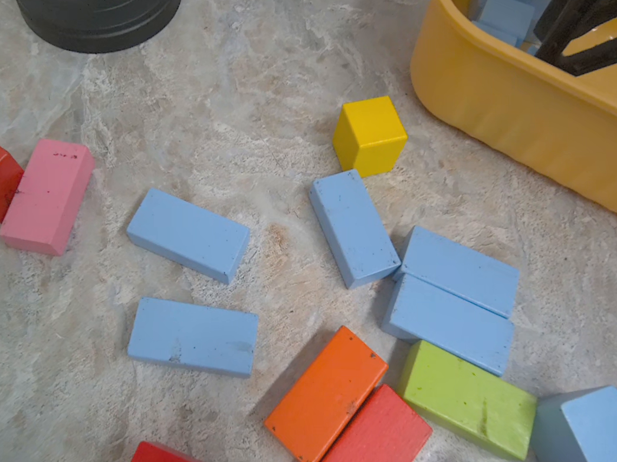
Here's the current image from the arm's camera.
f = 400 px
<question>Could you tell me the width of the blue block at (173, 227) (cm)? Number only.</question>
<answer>3</answer>
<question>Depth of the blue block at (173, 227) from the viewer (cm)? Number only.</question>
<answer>20</answer>
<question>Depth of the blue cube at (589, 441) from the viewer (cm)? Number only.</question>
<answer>17</answer>
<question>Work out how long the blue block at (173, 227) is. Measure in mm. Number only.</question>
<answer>60</answer>
